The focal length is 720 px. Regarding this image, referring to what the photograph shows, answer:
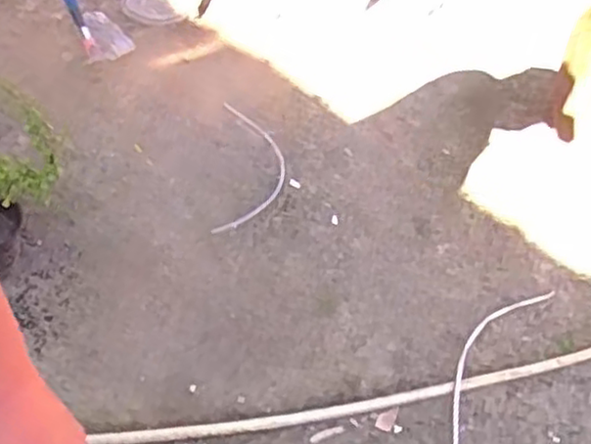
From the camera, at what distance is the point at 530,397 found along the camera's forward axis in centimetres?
142.8

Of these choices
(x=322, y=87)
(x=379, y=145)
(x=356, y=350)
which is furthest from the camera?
(x=322, y=87)

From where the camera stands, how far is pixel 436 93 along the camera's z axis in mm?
2095

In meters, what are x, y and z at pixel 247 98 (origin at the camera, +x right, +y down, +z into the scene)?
(-0.136, -0.349, 1.992)

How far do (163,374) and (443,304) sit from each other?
0.607m

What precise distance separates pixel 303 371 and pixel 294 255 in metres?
0.285

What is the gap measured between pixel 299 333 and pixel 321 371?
3.69 inches

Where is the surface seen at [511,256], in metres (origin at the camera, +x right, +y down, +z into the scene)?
(0.487, 0.076, 1.661)

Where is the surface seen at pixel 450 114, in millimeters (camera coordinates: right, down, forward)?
(436, -303, 2025)

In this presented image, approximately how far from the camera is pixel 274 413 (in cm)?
136.8

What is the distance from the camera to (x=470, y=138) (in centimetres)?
191.2

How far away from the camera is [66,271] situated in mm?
1516

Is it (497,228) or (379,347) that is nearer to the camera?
(379,347)

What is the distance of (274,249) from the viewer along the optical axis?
162.2cm

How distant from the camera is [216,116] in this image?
1907 millimetres

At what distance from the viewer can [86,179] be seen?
173.2cm

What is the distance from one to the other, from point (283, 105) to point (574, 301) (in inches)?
35.82

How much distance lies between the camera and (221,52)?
2.126 metres

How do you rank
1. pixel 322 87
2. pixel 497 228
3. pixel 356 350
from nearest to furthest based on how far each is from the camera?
1. pixel 356 350
2. pixel 497 228
3. pixel 322 87

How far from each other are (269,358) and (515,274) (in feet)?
1.934

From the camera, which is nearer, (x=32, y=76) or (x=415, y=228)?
(x=415, y=228)

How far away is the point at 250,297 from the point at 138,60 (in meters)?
0.992

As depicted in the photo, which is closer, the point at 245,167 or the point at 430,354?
the point at 430,354
